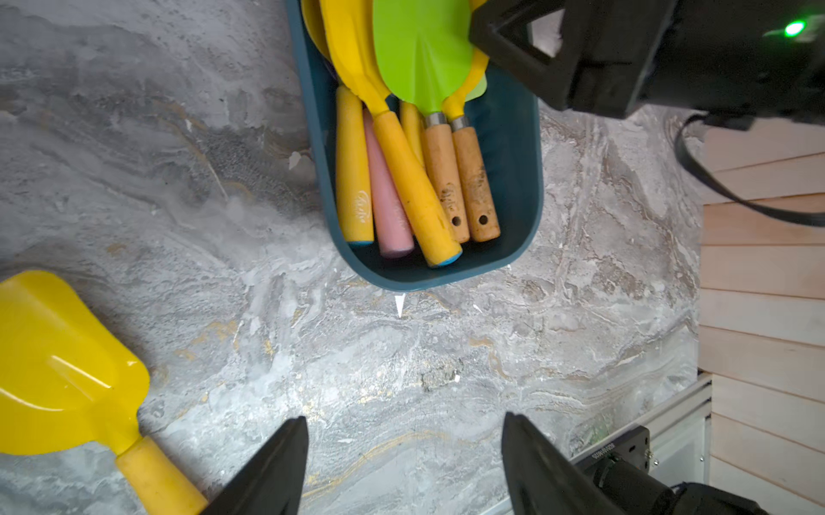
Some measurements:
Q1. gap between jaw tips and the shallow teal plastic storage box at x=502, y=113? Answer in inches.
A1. 8.3

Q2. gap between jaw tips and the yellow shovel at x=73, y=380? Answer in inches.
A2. 7.1

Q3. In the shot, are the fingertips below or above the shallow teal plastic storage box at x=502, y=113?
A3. below

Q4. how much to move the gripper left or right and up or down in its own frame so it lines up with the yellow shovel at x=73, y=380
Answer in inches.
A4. left 6.8 / down 1.2

